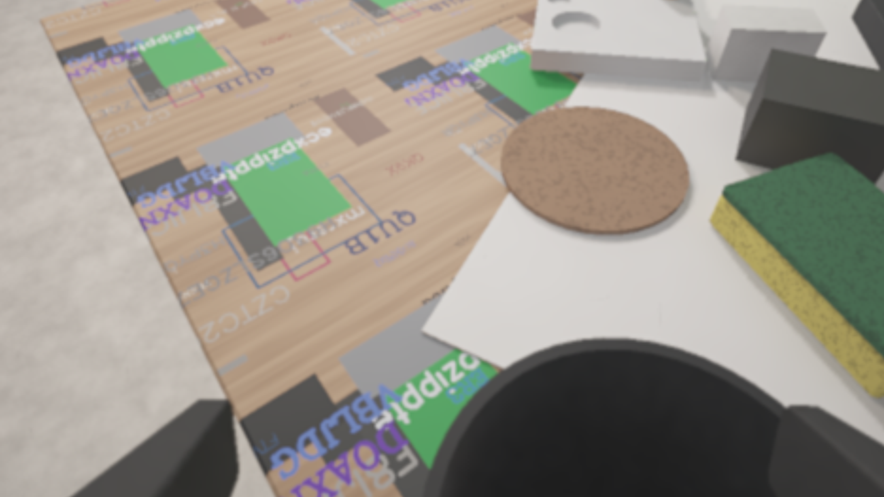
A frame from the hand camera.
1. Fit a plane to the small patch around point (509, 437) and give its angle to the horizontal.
89 degrees
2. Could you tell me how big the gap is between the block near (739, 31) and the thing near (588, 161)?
0.074m
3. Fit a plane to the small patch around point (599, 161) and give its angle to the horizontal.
0 degrees
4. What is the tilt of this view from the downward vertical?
40 degrees
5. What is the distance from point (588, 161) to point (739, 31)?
0.135m
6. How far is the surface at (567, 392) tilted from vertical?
0 degrees
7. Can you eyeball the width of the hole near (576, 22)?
0.035m
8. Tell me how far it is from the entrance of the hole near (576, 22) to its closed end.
0.006m
